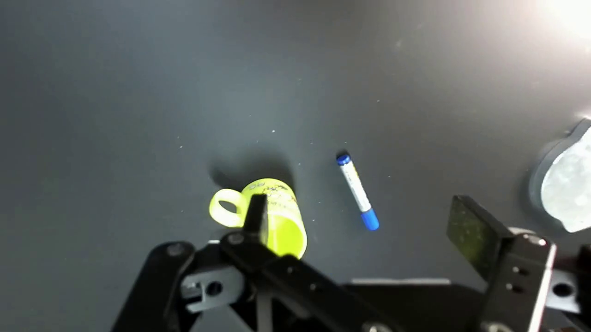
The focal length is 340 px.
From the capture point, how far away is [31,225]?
45.0 centimetres

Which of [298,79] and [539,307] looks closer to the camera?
[539,307]

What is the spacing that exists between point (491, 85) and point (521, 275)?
1.477 feet

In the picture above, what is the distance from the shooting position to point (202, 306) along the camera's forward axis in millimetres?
114

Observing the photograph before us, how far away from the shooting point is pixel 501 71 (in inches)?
18.05

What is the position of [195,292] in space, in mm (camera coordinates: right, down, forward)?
(-33, 41, 111)

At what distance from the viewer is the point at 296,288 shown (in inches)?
3.32

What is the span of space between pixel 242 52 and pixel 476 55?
0.304m

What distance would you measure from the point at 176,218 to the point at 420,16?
41.6 cm

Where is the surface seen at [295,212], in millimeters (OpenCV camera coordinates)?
(-2, 54, 411)

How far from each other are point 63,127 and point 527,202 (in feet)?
2.227

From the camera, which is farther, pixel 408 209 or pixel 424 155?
pixel 408 209

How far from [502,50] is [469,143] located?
0.129m

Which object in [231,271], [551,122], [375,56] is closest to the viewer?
[231,271]

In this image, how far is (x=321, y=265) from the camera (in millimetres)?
542

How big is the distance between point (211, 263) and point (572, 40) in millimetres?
565

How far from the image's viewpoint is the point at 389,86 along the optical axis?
44.4 cm

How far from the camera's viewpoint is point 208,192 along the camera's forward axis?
467 mm

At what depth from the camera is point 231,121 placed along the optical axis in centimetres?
43.3

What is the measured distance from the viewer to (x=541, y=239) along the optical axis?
115mm

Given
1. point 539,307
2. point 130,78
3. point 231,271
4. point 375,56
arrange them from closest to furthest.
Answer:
point 539,307
point 231,271
point 130,78
point 375,56

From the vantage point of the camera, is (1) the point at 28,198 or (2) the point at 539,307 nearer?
(2) the point at 539,307

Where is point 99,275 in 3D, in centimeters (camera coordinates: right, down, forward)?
(-28.9, 15.9, 49.6)
